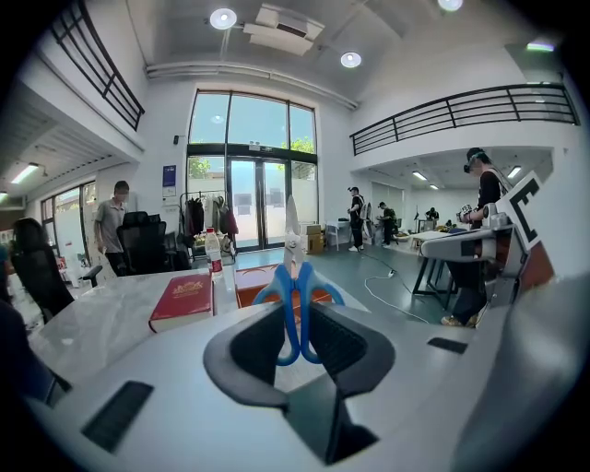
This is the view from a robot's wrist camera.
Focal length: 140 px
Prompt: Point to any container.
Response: (263, 280)

